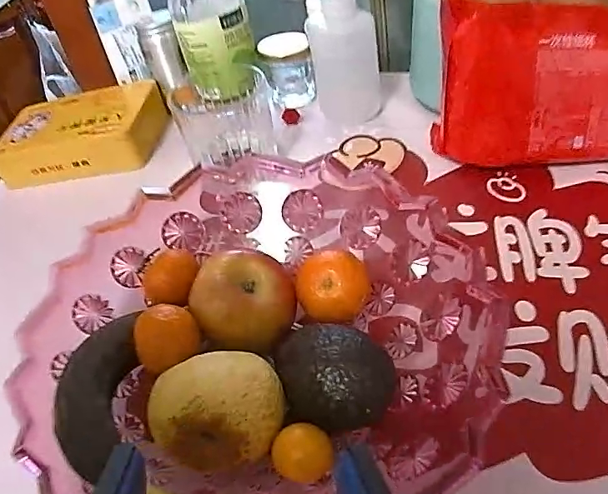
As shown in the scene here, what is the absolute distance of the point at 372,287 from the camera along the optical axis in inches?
12.63

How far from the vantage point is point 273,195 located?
35.5 centimetres

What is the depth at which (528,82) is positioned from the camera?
360 millimetres

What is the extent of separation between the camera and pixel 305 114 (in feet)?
1.676

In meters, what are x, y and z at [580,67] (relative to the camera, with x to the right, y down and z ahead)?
(0.223, -0.150, 0.348)

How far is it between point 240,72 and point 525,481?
428 millimetres

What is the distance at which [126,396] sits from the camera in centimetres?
26.9

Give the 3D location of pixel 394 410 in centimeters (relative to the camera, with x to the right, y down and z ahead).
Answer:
(5.1, 8.7, 26.4)

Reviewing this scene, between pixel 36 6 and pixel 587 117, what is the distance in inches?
71.52

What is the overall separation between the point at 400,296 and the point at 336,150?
0.654ft

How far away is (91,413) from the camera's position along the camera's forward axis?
23.8cm

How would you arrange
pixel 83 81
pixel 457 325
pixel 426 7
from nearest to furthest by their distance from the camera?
pixel 457 325 → pixel 426 7 → pixel 83 81

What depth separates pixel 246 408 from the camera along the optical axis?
235 millimetres

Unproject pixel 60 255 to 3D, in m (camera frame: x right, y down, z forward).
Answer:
(-0.217, 0.003, 0.421)

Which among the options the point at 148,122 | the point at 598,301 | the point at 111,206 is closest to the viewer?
the point at 598,301

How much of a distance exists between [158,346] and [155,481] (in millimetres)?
73

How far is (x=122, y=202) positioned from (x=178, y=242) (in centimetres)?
14.1

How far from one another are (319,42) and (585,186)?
0.877 ft

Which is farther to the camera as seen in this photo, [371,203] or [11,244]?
[11,244]

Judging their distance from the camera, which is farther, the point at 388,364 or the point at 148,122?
the point at 148,122

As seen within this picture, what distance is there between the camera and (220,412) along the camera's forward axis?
231 mm

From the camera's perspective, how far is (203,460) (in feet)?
0.772

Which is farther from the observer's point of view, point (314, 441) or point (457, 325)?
point (457, 325)
